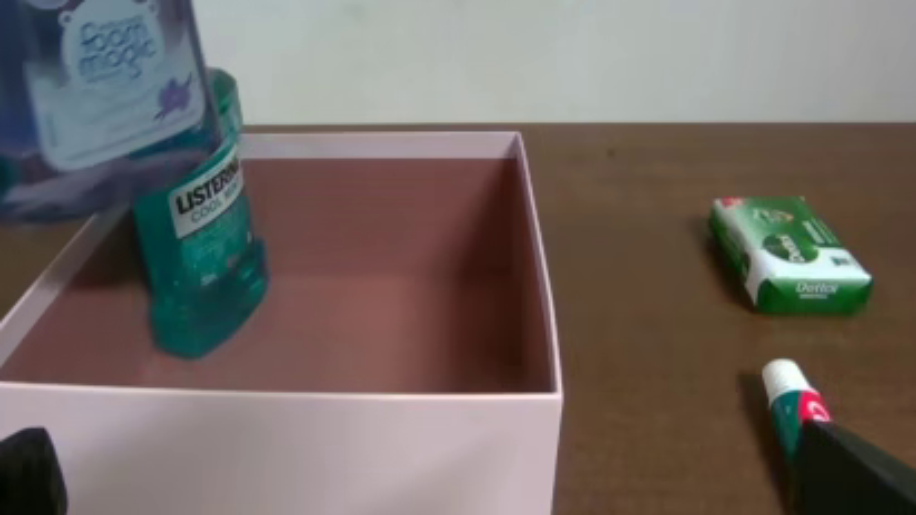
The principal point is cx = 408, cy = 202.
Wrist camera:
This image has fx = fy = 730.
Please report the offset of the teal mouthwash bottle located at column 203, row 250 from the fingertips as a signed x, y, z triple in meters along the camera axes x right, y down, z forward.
(-0.098, -0.012, 0.255)
